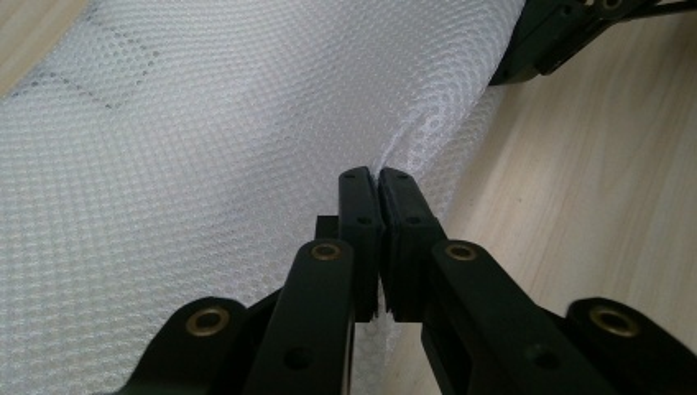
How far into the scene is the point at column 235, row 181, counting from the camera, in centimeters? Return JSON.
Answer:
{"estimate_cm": 14.7}
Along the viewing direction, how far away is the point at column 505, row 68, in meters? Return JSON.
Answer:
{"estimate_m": 0.127}
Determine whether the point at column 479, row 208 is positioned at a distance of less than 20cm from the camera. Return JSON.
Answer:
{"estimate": true}
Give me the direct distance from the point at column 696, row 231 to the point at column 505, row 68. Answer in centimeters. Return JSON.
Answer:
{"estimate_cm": 11.1}
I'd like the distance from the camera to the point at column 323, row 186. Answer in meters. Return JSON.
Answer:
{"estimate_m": 0.134}
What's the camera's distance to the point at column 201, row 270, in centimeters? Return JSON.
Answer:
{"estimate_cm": 13.0}
